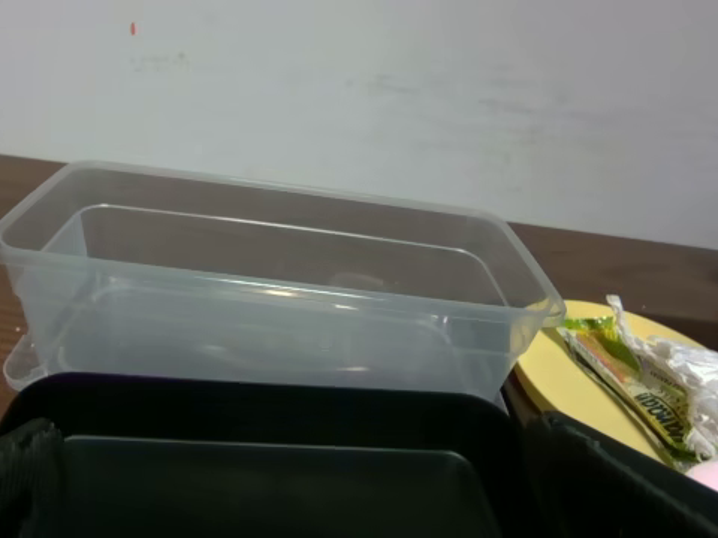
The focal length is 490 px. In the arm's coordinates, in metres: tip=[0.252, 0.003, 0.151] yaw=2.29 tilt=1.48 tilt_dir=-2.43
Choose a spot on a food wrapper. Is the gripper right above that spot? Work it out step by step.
Food wrapper: at (681, 386)
Spot straight below the gripper: below the image
Error right in the image ≈ 0.284 m
Error up in the image ≈ 0.174 m
Image right, in the arm's axes = (cos(yaw), sin(yaw)) = (cos(2.29), sin(2.29)) = (-0.659, 0.752)
Image up, in the arm's axes = (-sin(yaw), cos(yaw)) = (-0.752, -0.659)
Move = error right · image right + error up · image up = 0.284 · (-0.659, 0.752) + 0.174 · (-0.752, -0.659) = (-0.318, 0.099) m
Goal = tip + move = (0.252, 0.003) + (-0.318, 0.099) = (-0.066, 0.102) m
Length of the move = √((-0.318)² + 0.099²) = 0.333 m
Lined up (within 0.02 m)? 0.333 ≥ 0.02, so no
